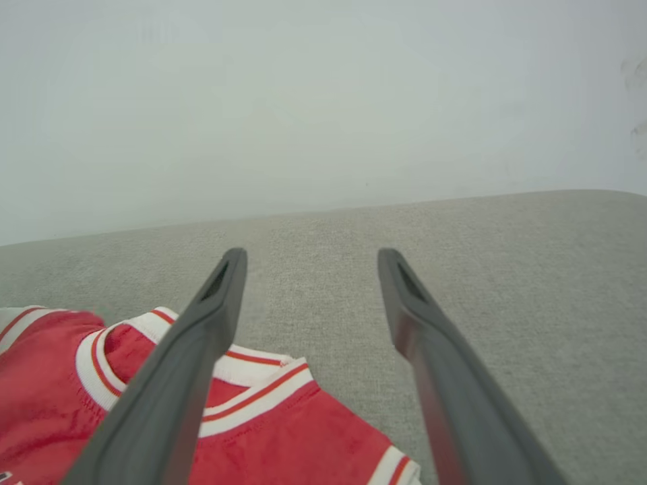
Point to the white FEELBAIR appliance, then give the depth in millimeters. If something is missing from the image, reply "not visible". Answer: not visible
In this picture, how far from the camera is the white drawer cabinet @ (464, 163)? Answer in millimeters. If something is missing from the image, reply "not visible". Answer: not visible
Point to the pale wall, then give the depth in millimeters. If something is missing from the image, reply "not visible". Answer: (282, 101), 519 mm
